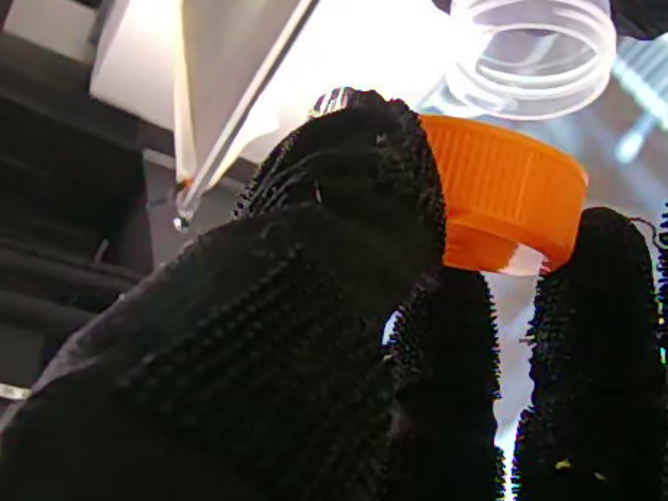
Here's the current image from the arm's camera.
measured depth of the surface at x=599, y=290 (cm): 13.0
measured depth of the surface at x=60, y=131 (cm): 331.2
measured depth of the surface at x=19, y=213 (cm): 349.8
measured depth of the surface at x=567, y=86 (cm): 15.0
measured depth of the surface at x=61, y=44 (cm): 376.2
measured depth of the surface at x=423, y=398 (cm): 13.8
